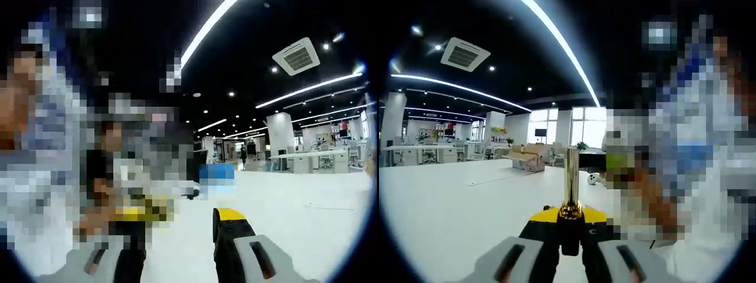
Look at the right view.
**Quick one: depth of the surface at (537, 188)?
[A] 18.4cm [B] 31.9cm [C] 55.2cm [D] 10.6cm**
C

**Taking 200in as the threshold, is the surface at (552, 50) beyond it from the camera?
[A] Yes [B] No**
B

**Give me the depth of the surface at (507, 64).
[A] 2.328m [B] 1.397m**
A

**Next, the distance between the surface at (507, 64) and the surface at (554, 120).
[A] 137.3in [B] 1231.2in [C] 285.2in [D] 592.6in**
A

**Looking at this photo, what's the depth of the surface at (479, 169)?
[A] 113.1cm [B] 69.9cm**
B

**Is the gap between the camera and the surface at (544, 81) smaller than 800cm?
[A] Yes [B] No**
A

